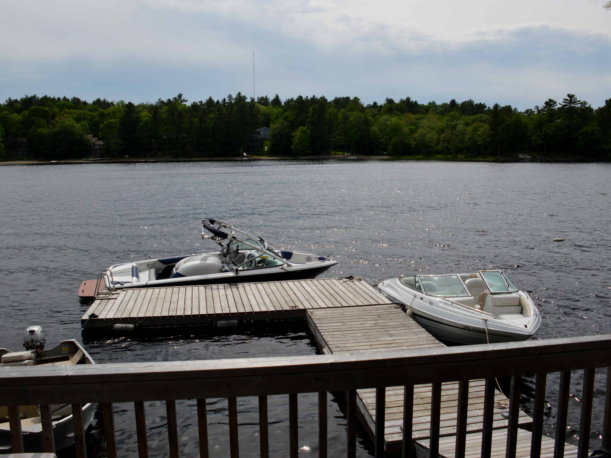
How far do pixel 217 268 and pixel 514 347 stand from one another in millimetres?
13926

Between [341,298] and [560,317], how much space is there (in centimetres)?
684

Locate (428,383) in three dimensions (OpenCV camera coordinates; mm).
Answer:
(649, 819, 2497)

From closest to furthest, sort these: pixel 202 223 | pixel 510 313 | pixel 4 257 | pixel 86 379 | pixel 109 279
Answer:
pixel 86 379 → pixel 510 313 → pixel 109 279 → pixel 4 257 → pixel 202 223

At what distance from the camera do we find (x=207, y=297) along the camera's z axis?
13.9 metres

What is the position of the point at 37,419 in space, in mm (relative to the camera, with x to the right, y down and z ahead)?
(-4046, 2879, 7109)

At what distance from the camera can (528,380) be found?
10.4m

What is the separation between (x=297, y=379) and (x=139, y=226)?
31256 millimetres

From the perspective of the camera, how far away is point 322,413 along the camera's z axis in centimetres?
267

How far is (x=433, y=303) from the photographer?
12.0 m

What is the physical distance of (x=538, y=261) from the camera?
21.3m

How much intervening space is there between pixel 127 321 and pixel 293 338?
14.3 ft

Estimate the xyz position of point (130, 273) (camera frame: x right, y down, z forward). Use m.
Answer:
(-6.06, 1.54, 16.32)

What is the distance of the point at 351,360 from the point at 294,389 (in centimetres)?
33

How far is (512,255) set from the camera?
22.7 m

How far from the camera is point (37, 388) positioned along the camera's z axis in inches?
89.5

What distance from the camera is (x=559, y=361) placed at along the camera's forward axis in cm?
273

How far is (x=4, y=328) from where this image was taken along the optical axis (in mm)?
13864

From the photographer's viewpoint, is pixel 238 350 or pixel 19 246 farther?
pixel 19 246

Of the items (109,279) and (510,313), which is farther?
(109,279)

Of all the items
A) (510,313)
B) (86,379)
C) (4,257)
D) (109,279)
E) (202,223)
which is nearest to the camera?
(86,379)

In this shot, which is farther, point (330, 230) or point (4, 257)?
point (330, 230)

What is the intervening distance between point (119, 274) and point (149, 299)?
10.4ft
